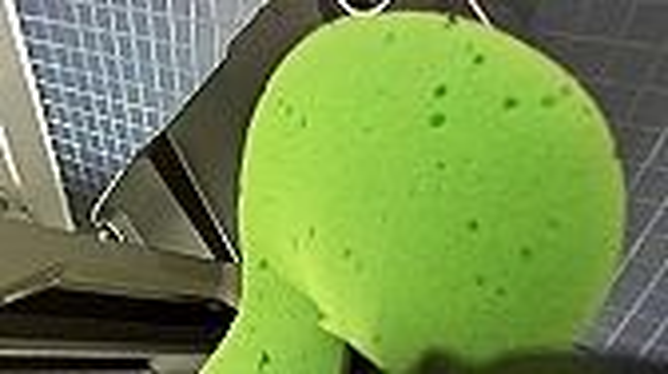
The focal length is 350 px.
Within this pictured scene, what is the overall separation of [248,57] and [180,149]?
219mm

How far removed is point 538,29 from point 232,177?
47.5 centimetres

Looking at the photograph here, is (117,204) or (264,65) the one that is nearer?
(264,65)

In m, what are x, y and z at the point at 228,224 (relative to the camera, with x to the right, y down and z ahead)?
(-0.135, 0.049, 0.489)

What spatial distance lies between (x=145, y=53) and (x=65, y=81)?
292 millimetres

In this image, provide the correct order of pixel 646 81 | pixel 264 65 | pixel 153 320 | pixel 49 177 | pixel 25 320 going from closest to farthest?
1. pixel 25 320
2. pixel 153 320
3. pixel 264 65
4. pixel 646 81
5. pixel 49 177

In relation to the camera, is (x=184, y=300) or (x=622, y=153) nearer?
(x=184, y=300)

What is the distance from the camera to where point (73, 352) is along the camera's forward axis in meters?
0.205

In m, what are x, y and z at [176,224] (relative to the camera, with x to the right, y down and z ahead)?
(-0.211, 0.050, 0.497)

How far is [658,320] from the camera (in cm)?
60.4

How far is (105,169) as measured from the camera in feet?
3.112

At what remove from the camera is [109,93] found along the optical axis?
82.3 centimetres

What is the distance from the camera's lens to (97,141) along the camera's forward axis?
2.995 ft

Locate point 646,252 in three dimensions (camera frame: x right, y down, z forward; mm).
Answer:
(526, 102, 563)

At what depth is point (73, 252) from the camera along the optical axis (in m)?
0.225

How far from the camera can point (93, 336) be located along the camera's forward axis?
21.0cm

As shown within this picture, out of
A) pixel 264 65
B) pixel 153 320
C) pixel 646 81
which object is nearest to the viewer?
pixel 153 320

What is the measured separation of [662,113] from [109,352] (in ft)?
2.262

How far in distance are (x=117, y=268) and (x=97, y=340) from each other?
0.154 feet

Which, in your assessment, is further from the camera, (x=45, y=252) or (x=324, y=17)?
(x=324, y=17)

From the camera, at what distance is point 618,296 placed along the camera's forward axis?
0.608 m

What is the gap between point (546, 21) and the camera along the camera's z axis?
481 mm

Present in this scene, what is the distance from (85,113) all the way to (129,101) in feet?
0.559
